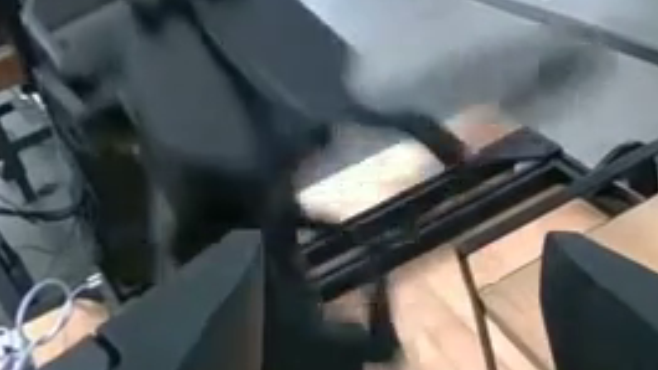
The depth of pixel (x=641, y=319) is 0.08 meters.
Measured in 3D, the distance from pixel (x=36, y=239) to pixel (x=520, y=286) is 2.26 meters.
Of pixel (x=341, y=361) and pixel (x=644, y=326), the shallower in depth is pixel (x=644, y=326).
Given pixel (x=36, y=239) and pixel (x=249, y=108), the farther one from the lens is pixel (x=36, y=239).
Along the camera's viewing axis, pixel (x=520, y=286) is 0.44 meters out.
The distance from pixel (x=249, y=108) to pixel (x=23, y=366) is 0.56 meters.
